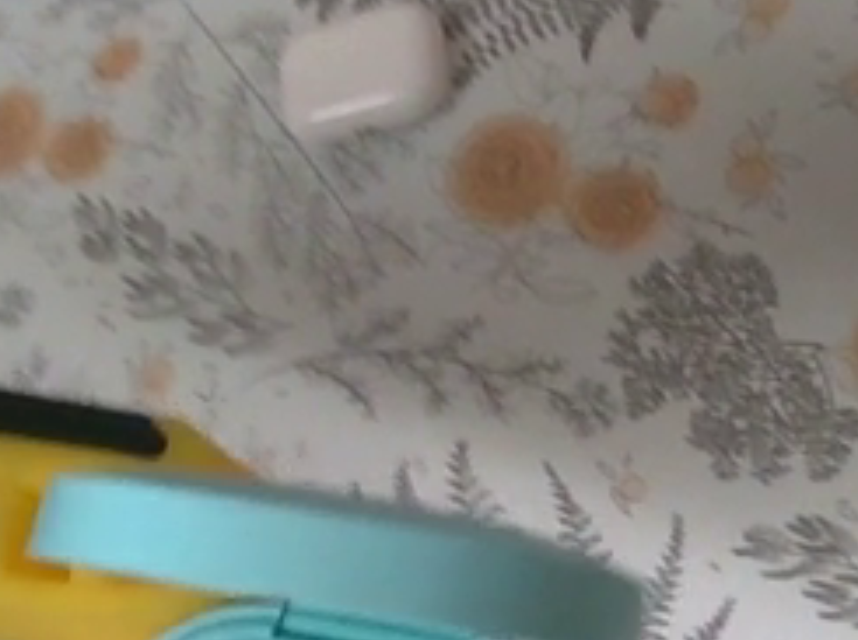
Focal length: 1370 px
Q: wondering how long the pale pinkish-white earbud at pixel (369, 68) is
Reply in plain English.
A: Around 2.3 inches long.
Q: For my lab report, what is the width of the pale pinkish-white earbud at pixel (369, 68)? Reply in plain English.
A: 1.6 inches or so.
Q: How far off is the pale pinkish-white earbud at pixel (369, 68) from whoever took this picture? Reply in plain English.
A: I'd say 18.1 inches.
